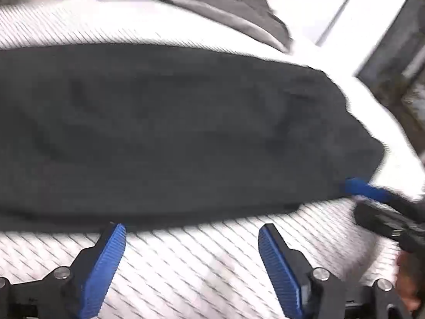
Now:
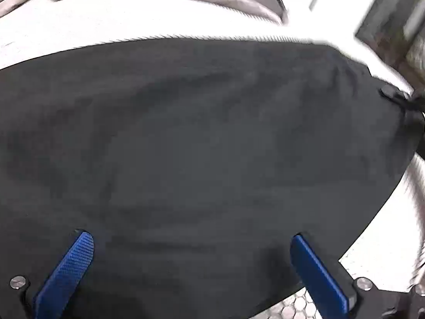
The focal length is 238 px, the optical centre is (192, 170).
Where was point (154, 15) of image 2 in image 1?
[178, 27]
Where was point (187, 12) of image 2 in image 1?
[206, 30]
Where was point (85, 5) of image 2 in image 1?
[122, 8]
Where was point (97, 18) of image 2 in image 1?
[132, 20]
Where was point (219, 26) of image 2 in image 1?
[230, 44]
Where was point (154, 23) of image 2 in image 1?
[178, 33]
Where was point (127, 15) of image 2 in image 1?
[156, 23]
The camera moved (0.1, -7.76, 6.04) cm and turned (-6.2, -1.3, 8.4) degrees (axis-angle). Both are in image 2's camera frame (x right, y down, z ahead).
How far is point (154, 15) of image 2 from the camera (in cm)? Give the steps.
Match in image 1: (178, 27)
Lens distortion: too large to triangulate
Depth by eye ≈ 39.2 cm
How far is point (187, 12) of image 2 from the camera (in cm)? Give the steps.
Match in image 1: (206, 30)
Lens distortion: too large to triangulate
Depth by eye ≈ 42.1 cm
